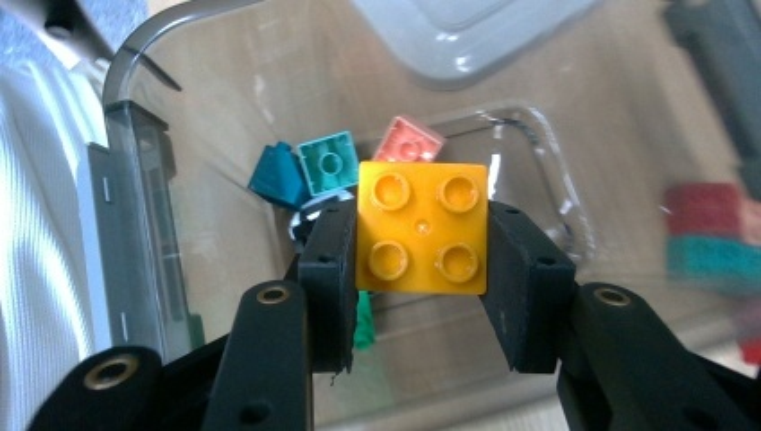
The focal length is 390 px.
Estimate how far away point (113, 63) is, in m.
0.139
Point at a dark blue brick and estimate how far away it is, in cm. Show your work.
Pixel: (277, 176)
Endpoints: (273, 201), (295, 156)
Span in the image = √((295 - 273)² + (201 - 156)²) = 50 px
Real span ≈ 2.9 cm
Distance from the camera = focal length × real span / span in the image = 390 × 2.9 / 50 = 22.6 cm
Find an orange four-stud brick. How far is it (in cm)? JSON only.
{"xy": [424, 225], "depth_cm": 10.1}
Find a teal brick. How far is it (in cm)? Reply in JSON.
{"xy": [329, 162], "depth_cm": 23.0}
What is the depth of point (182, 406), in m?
0.061
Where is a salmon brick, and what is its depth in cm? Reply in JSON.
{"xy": [408, 140], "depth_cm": 23.3}
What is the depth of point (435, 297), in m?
0.246
